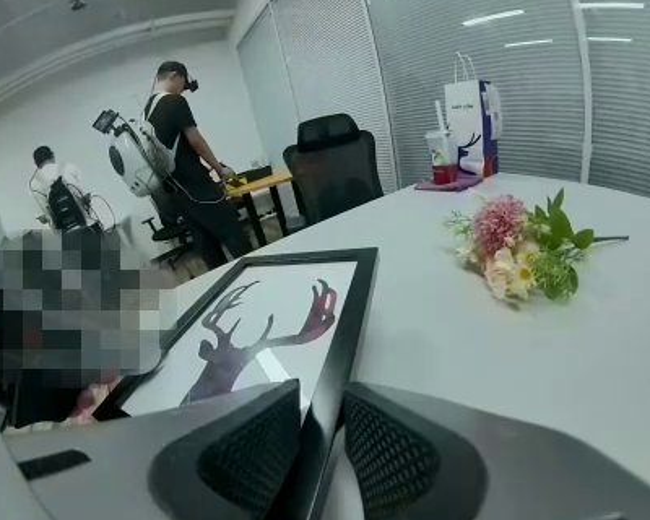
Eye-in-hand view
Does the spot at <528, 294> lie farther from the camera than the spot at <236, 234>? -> No
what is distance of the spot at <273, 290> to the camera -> ~0.181 m
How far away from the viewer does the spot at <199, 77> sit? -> ~2.674 m
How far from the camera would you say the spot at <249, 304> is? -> ~0.172 m
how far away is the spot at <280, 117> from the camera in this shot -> ~2.549 m
